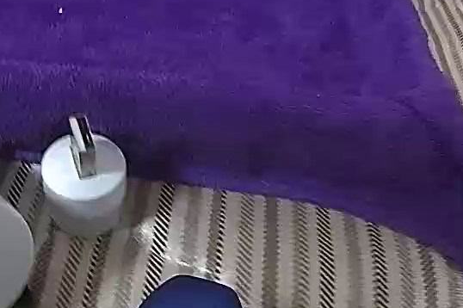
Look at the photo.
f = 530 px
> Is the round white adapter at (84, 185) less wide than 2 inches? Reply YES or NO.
YES
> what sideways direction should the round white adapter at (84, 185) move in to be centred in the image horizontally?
right
